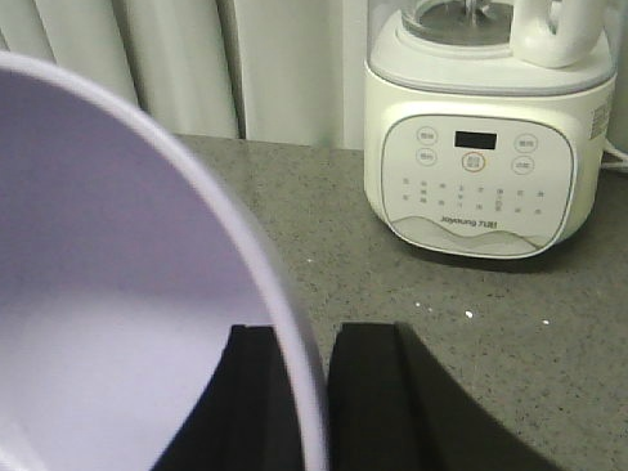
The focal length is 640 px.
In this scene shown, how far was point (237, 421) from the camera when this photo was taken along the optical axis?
0.283 ft

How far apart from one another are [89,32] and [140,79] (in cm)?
8.0

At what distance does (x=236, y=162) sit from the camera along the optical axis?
2.419 ft

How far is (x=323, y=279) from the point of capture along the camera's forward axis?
568mm

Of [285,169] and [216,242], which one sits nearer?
[216,242]

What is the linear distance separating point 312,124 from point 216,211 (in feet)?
2.171

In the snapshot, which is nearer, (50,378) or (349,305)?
(50,378)

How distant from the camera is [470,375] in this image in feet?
1.553

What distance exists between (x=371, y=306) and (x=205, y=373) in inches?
15.25

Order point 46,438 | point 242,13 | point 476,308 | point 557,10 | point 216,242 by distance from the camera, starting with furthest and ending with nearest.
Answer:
point 242,13, point 476,308, point 557,10, point 46,438, point 216,242

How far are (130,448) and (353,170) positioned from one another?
0.564 meters

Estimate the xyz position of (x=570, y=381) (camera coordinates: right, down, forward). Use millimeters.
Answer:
(183, 104, 462)

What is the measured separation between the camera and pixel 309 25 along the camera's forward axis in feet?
2.216

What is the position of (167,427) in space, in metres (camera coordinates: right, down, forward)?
(-0.036, 0.047, 0.160)

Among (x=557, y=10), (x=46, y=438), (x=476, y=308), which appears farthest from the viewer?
(x=476, y=308)

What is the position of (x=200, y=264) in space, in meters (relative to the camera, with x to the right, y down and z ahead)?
(-0.026, 0.007, 0.147)

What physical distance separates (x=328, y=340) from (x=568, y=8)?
303 millimetres

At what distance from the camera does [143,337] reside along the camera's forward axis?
16.2cm

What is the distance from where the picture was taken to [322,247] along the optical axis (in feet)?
1.979

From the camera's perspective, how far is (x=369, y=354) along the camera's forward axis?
0.102 m

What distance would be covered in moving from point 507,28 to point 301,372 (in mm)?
479

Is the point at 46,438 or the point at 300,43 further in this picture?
the point at 300,43

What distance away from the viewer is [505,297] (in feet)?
1.747
